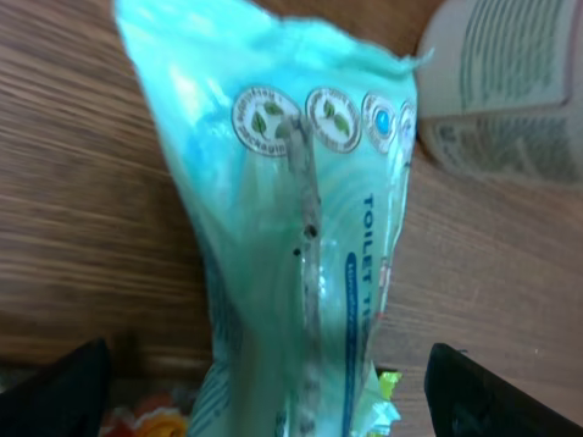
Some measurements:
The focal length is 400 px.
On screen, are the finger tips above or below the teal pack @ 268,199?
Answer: below
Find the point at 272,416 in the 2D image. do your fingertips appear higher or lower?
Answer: higher
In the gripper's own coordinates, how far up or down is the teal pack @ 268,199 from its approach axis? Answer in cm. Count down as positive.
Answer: -3.6
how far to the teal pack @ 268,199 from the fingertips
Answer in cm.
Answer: 3.9
